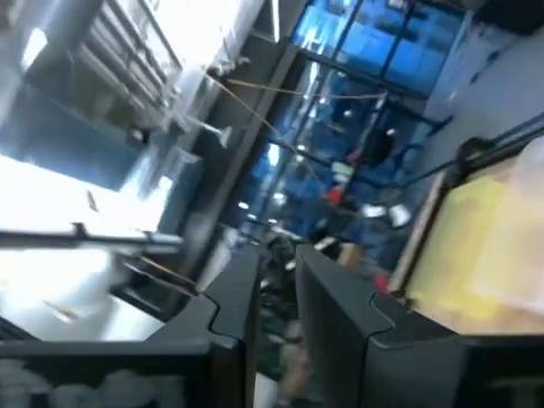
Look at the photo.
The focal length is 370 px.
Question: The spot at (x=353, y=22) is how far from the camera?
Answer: Depth: 436 centimetres.

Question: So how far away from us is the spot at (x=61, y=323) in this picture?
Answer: It's about 289 centimetres away.

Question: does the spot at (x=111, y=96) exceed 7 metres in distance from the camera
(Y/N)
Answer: N

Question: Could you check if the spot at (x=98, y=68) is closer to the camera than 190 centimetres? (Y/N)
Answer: N

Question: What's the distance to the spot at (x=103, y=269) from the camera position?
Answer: The depth is 359 centimetres.

